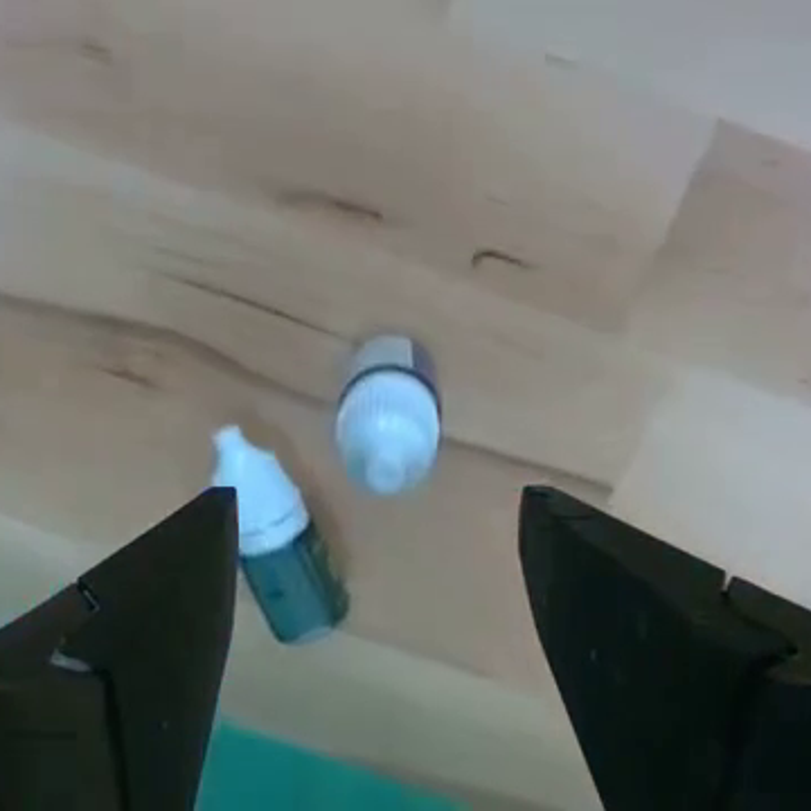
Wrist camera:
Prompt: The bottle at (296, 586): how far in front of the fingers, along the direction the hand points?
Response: 3.4 cm

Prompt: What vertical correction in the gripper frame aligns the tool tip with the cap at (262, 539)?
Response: Down by 2.4 cm

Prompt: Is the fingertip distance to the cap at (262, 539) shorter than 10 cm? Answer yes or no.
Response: Yes

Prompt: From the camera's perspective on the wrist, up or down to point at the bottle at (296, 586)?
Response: Down

